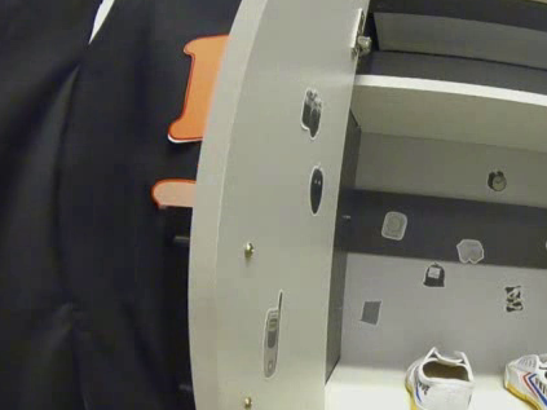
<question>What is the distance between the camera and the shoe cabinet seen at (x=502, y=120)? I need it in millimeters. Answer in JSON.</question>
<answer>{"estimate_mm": 513}</answer>
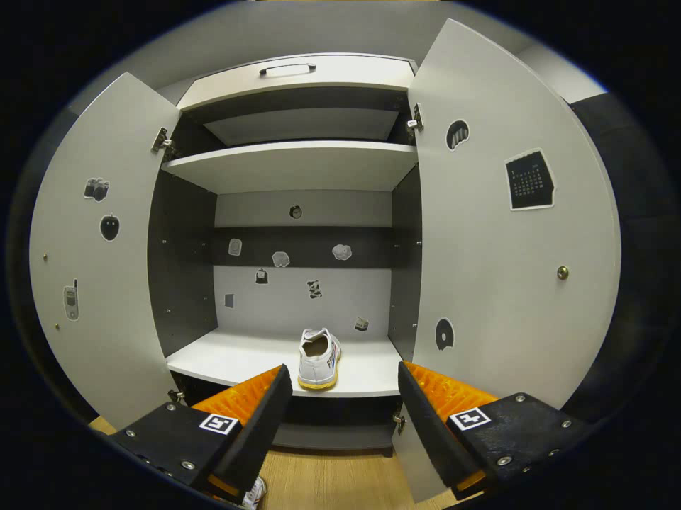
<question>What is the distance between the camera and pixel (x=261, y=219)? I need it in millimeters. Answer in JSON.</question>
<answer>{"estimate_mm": 592}</answer>
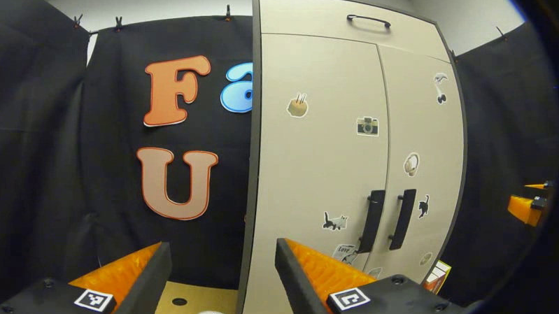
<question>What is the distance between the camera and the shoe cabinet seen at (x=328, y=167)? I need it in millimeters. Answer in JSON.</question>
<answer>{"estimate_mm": 422}</answer>
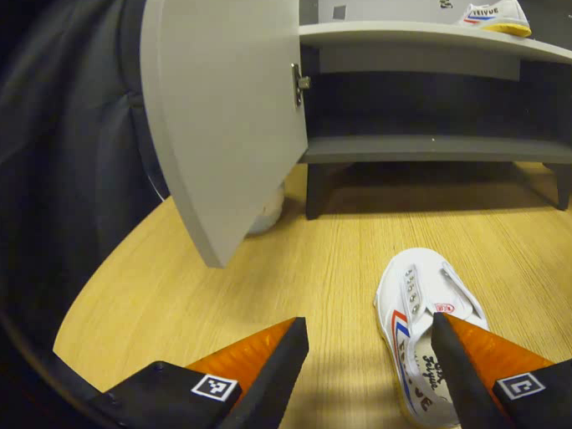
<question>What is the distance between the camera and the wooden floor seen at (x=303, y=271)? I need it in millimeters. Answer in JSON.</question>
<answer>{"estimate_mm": 363}</answer>
